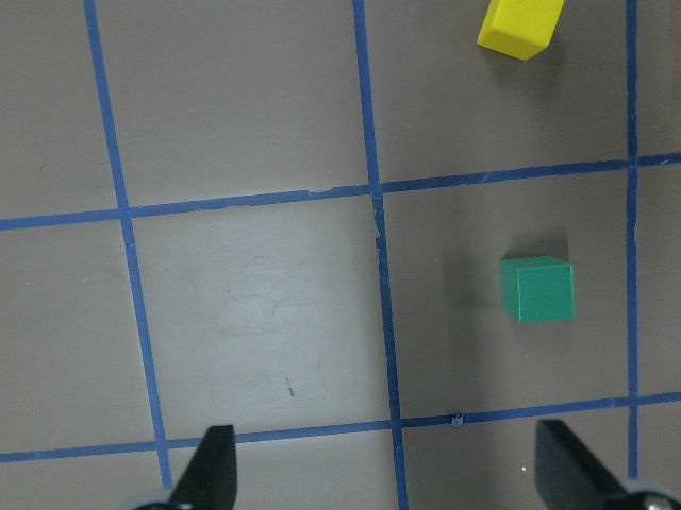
For this image, determine the depth of pixel (384, 225).
47.2 cm
For this image, determine the depth of pixel (429, 167).
46.3 cm
For this image, determine the depth of pixel (527, 335).
48.9 cm
For this image, determine the depth of pixel (363, 151).
46.1 cm
